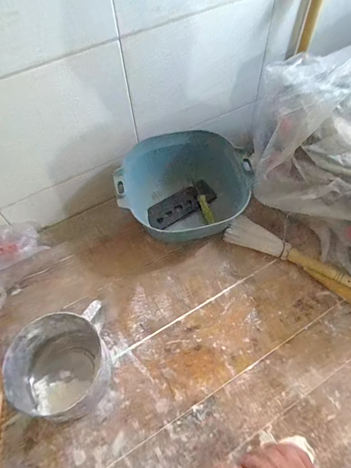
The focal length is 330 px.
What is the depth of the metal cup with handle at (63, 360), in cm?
52.4
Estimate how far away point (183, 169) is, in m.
0.641
